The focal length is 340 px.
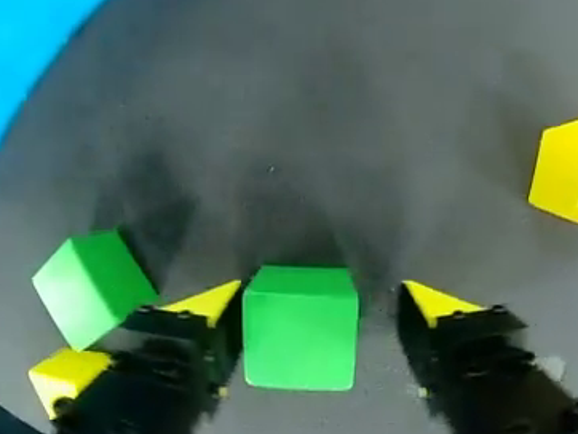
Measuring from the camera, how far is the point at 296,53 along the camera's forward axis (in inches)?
4.05

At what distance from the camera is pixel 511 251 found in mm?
100

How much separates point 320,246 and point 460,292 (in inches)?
2.02

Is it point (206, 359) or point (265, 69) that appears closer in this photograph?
point (206, 359)

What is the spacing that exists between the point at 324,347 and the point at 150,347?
4.4cm

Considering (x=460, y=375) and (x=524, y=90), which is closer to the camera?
(x=460, y=375)

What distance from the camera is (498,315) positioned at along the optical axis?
72 millimetres

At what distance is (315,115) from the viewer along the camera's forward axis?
0.10m

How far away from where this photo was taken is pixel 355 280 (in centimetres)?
10.8

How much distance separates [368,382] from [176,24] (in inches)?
5.84

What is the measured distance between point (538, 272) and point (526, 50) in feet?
0.28

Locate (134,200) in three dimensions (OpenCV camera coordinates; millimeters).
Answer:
(-56, -4, 115)

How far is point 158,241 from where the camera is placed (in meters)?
0.12

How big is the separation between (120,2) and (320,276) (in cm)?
13.4

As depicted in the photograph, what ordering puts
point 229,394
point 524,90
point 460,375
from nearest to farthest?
point 460,375 → point 524,90 → point 229,394

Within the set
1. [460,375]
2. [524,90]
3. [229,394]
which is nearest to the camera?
[460,375]

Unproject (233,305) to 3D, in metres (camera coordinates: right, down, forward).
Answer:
(-0.017, 0.026, 0.097)

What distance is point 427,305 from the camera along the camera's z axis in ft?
0.28

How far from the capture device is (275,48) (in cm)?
10.3

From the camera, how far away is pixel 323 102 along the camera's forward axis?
103mm

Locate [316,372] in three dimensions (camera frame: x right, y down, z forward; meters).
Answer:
(0.006, 0.042, 0.084)

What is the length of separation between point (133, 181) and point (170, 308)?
0.169 feet

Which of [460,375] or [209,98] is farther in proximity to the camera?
[209,98]
